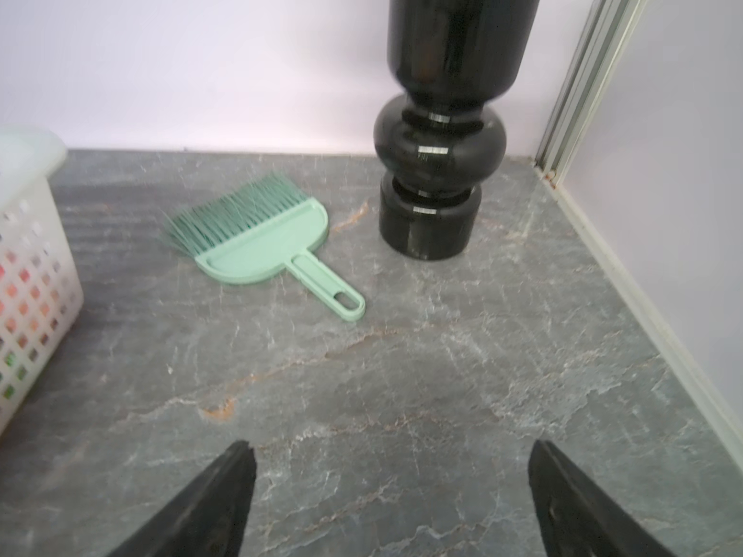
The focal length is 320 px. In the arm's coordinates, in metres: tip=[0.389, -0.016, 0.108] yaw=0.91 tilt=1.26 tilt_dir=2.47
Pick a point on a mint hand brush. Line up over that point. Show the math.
Mint hand brush: at (266, 244)
Where the gripper would land: (384, 531)
Gap right in the image ~ -0.108 m
Gap up in the image ~ 0.190 m
Image right, in the arm's axes = (cos(yaw), sin(yaw)) = (cos(0.91), sin(0.91)) = (0.614, 0.790)
Image up, in the arm's axes = (-sin(yaw), cos(yaw)) = (-0.790, 0.614)
Move = gap right * image right + gap up * image up = -0.108 * (0.614, 0.790) + 0.190 * (-0.790, 0.614) = (-0.216, 0.031) m
New position = tip + move = (0.389, -0.016) + (-0.216, 0.031) = (0.173, 0.015) m
Length of the move = sqrt((-0.216)**2 + 0.031**2) = 0.218 m
Lined up before moving (within 0.02 m)? 0.218 >= 0.02, so no
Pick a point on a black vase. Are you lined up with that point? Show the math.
Black vase: at (435, 150)
Where the gripper would land: (384, 531)
Gap right in the image ~ 0.029 m
Gap up in the image ~ 0.181 m
Image right, in the arm's axes = (cos(yaw), sin(yaw)) = (cos(0.91), sin(0.91)) = (0.614, 0.790)
Image up, in the arm's axes = (-sin(yaw), cos(yaw)) = (-0.790, 0.614)
Move = gap right * image right + gap up * image up = 0.029 * (0.614, 0.790) + 0.181 * (-0.790, 0.614) = (-0.125, 0.134) m
New position = tip + move = (0.389, -0.016) + (-0.125, 0.134) = (0.264, 0.118) m
Length of the move = sqrt((-0.125)**2 + 0.134**2) = 0.183 m
Lined up (within 0.02 m)? 0.183 >= 0.02, so no
